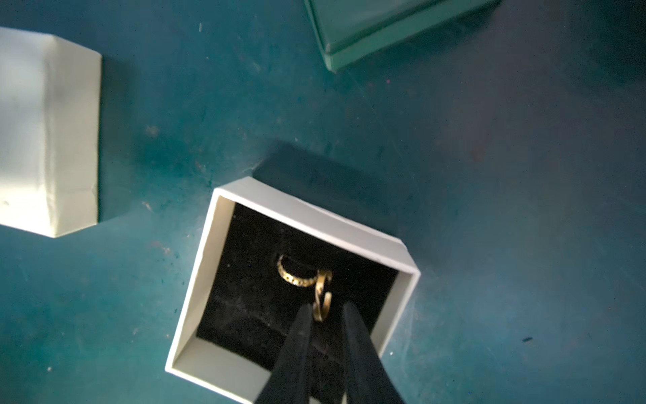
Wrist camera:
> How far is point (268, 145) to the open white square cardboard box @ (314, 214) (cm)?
4.2 cm
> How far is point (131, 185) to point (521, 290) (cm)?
21.9 cm
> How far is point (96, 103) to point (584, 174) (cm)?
24.7 cm
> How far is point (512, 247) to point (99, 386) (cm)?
26.5 cm
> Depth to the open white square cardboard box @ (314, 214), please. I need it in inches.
4.3 in
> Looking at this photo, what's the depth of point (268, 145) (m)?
0.118 m
